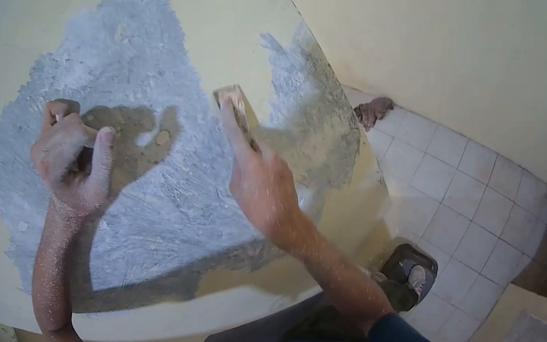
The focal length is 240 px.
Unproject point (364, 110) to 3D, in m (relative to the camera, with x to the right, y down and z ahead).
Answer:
(0.887, -0.584, 2.114)

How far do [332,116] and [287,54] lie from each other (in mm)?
203

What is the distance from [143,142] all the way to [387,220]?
6.240 ft

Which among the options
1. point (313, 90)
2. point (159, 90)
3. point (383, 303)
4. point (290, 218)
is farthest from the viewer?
point (313, 90)

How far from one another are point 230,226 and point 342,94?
1.135 feet

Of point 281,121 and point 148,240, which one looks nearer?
point 148,240

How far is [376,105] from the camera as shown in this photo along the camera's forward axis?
6.484 ft

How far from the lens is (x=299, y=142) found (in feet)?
1.454

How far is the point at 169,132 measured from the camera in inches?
10.00

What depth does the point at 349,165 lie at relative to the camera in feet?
2.211

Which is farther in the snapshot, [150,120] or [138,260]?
[138,260]

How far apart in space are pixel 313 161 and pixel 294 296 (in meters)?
0.921

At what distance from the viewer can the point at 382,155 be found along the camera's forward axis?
1.972 metres

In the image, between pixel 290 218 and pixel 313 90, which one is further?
pixel 313 90

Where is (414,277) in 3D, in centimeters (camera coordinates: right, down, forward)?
(80.7, 64.5, 108.9)

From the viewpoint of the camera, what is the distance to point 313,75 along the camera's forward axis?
1.215 feet

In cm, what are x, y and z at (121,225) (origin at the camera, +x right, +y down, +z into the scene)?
(-20.8, 7.7, 26.6)

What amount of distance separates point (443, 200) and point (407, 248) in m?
0.515

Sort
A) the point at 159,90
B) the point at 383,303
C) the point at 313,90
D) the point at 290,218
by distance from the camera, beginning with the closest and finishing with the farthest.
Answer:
1. the point at 159,90
2. the point at 290,218
3. the point at 383,303
4. the point at 313,90

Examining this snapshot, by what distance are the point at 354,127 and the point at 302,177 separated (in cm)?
19.8

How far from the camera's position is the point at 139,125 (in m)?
0.224

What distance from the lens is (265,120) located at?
0.352 meters

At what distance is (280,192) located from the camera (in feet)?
0.874
